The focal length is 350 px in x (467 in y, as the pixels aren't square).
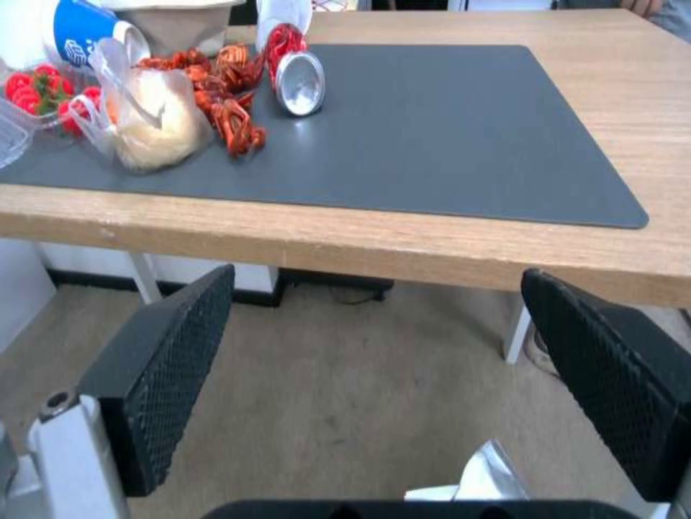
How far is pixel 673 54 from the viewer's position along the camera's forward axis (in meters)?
0.516

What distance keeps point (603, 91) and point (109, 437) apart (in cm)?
54.9

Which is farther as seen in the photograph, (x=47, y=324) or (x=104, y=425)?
(x=47, y=324)

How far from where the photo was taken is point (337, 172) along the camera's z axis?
32.5 centimetres

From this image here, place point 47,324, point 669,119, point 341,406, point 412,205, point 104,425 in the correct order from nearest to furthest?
point 104,425 < point 412,205 < point 669,119 < point 341,406 < point 47,324

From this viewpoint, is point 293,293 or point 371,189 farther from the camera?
point 293,293

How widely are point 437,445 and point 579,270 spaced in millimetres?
809

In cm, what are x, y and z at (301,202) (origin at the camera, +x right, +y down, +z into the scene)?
(-3.7, -3.7, 29.2)

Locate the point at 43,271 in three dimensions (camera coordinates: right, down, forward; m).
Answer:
(-1.145, 0.026, 1.313)

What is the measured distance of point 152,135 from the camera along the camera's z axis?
0.302 meters

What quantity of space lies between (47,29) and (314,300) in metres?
0.938

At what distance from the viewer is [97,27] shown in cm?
46.3

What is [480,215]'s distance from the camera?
27.5 cm

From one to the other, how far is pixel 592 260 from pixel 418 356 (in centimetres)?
93.4

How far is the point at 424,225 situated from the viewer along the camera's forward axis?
0.269 m

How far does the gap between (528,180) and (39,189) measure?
449mm

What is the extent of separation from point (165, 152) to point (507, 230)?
29.2 centimetres

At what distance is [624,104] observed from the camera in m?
0.400

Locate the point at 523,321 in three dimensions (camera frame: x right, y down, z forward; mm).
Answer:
(523, 132, 1023)

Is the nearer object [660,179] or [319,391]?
[660,179]

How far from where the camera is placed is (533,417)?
983 mm

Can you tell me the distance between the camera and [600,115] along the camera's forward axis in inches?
15.09

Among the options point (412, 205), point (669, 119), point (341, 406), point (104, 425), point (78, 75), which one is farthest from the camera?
point (341, 406)
